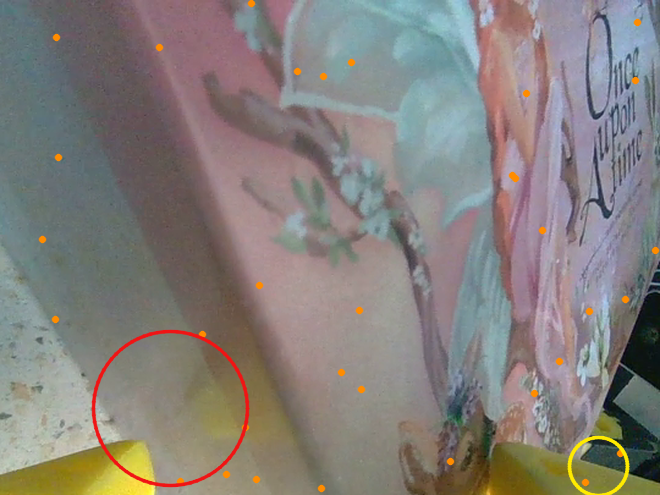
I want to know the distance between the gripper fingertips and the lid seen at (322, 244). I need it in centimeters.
5.5
